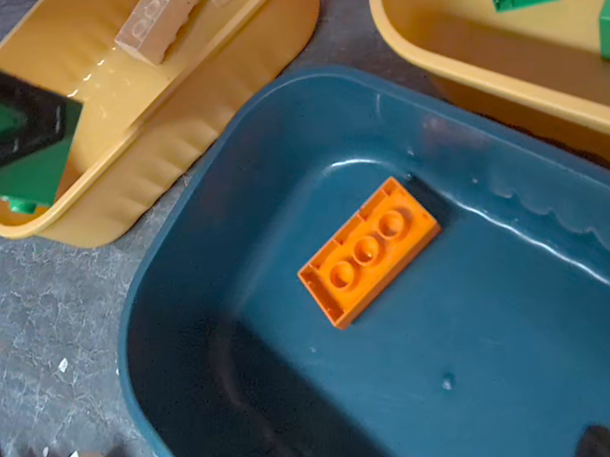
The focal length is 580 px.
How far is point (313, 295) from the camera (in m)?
0.271
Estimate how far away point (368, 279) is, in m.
0.266
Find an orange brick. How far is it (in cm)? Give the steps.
Position in the image: (392, 225)
Edges: (317, 304), (417, 201)
Span in the image = √((417 - 317)² + (304 - 201)²) = 144 px
True span ≈ 6.5 cm
Distance = focal length × true span / span in the image = 580 × 6.5 / 144 = 26.2 cm
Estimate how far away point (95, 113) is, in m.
0.427
